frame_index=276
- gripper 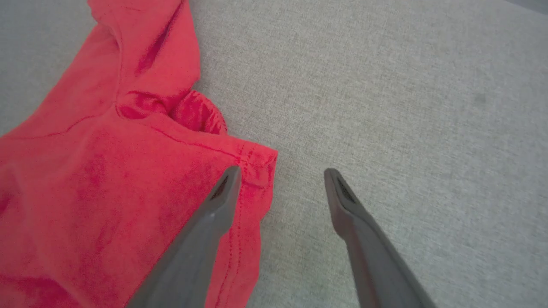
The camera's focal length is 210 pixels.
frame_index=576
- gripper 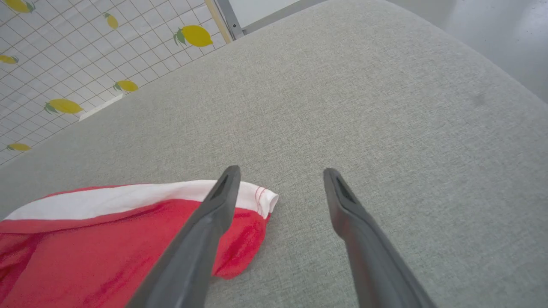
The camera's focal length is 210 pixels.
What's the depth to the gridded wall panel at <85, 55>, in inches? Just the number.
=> 26.7
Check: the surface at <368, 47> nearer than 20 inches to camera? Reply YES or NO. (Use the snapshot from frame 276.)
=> YES
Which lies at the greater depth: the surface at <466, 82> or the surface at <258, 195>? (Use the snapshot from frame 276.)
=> surface at <466, 82>
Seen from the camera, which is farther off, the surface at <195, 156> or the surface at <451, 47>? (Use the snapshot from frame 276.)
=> surface at <451, 47>
